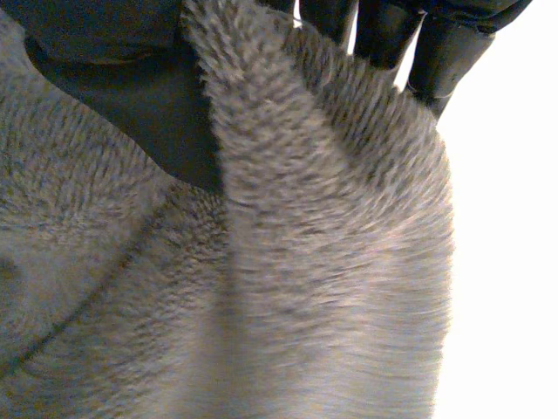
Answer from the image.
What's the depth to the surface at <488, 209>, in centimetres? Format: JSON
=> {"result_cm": 58.9}
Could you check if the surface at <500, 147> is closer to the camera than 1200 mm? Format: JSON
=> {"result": true}
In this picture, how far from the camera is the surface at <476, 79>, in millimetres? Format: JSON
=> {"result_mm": 613}
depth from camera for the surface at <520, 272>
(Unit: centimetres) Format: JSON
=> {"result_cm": 54.3}
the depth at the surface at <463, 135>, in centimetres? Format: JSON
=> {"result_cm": 63.3}
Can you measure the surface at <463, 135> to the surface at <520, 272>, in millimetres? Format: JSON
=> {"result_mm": 257}
